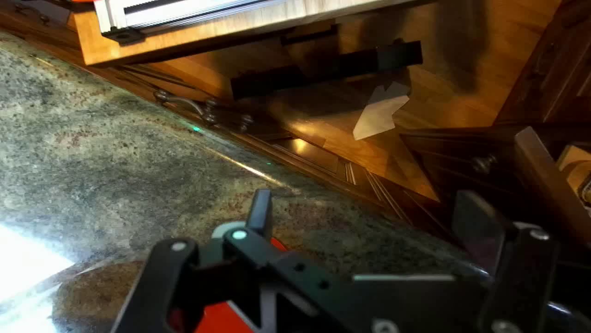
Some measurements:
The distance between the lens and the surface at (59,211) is 360 mm.
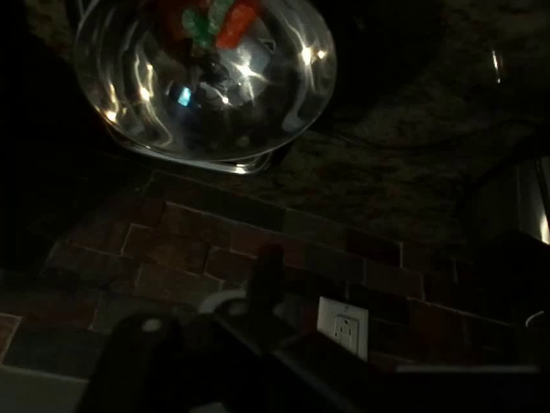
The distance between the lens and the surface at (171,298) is 582 mm.
